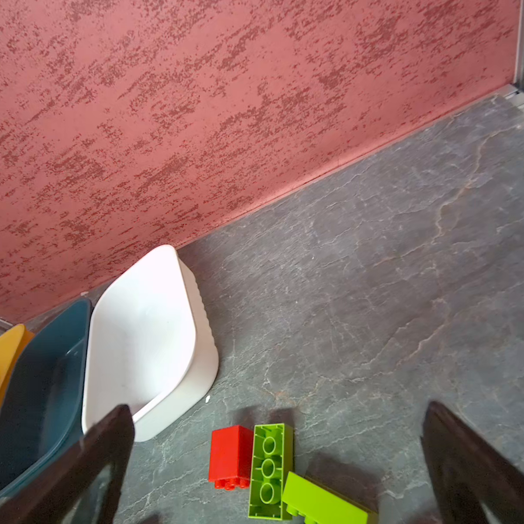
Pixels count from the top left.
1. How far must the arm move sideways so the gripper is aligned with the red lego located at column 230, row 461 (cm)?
3.6 centimeters to the left
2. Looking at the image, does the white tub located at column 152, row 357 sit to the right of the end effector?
No
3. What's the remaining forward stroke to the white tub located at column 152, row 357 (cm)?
26.1 centimeters
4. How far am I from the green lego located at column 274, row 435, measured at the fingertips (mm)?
217 millimeters
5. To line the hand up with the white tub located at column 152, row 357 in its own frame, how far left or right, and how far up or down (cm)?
17.3 centimeters to the left, then 23.1 centimeters down
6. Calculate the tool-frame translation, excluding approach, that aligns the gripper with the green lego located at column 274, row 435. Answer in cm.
0.3 centimeters to the right, then 18.3 centimeters down
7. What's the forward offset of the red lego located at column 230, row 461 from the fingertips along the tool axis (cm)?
9.6 centimeters
